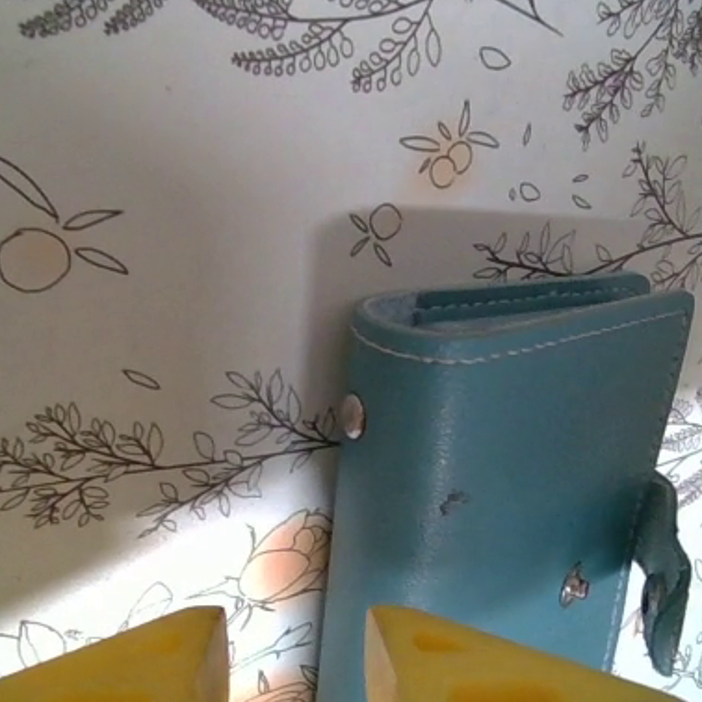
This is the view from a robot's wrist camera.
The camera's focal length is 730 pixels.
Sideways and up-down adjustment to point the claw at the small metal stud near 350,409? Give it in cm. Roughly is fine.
1 cm right, 2 cm up
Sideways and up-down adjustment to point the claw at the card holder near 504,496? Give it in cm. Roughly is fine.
3 cm right, 1 cm up
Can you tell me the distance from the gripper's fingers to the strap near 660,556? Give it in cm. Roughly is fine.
about 8 cm
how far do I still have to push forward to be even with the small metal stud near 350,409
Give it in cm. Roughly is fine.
about 2 cm
